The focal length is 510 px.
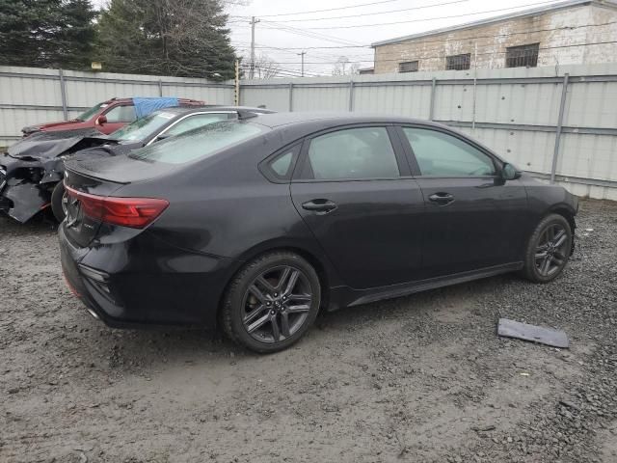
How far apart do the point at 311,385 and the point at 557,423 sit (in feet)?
4.55

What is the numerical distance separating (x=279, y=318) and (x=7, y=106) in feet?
50.9

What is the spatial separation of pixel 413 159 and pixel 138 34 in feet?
84.1

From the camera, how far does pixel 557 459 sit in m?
2.52

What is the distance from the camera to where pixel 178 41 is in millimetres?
25891

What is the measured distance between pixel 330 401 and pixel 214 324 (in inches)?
34.4

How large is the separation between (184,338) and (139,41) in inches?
1026

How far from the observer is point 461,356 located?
3.55m

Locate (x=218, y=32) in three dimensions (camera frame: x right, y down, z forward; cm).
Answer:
(-471, -1040, 2684)

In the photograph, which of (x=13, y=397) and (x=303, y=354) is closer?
(x=13, y=397)

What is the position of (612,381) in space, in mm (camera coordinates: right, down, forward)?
(1912, 942, 3229)

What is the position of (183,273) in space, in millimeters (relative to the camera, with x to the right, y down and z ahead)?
(-742, 249, 3055)

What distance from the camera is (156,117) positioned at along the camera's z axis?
311 inches

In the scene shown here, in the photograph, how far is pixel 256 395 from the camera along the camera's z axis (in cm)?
302

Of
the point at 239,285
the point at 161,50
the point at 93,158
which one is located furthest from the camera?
the point at 161,50

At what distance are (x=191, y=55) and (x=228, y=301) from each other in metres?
25.6

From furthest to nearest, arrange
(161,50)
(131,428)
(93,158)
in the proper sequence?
(161,50)
(93,158)
(131,428)

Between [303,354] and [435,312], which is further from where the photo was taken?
[435,312]

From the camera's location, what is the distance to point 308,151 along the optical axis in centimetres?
359

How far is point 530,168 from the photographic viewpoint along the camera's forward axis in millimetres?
10281

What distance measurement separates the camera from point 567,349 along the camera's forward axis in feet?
12.0

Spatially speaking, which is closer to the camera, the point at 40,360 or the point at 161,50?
the point at 40,360

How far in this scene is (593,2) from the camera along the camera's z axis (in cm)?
2167
